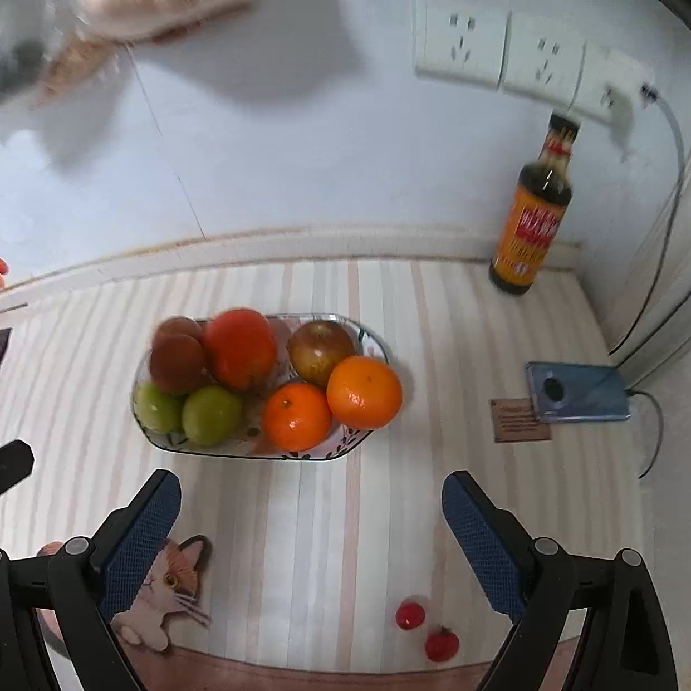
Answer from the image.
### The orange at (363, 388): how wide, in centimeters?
Probably around 6.1 cm.

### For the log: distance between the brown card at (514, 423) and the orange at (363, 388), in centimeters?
~18.2 cm

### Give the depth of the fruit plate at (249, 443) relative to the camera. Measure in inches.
12.6 in, roughly.

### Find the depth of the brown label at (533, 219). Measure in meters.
The depth is 0.278 m.

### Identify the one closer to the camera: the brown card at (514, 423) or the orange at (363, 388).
It looks like the orange is nearer.

